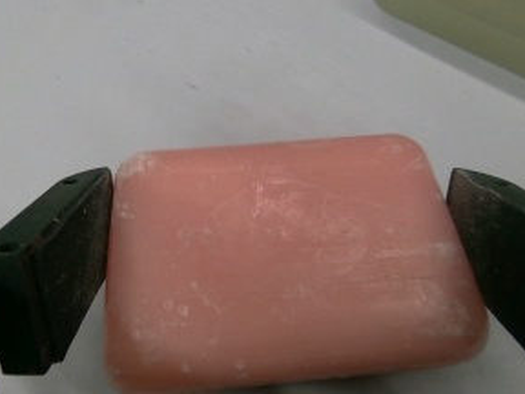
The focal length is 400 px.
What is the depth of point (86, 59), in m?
0.148
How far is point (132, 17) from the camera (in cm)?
15.9
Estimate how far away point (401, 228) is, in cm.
7.3
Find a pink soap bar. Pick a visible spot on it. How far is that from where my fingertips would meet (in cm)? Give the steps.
Where the fingertips would meet: pixel (276, 198), depth ≈ 11.2 cm
Pink soap bar: pixel (290, 278), depth ≈ 6.8 cm
Forward = object depth - fingertip depth = 6.8 - 11.2 = -4.4 cm
Right of the fingertips ≈ -0.1 cm
Down from the fingertips ≈ 1.1 cm
Total distance = sqrt(forward^2 + right^2 + down^2) = sqrt((-4.4)^2 + (-0.1)^2 + 1.1^2) = 4.5 cm
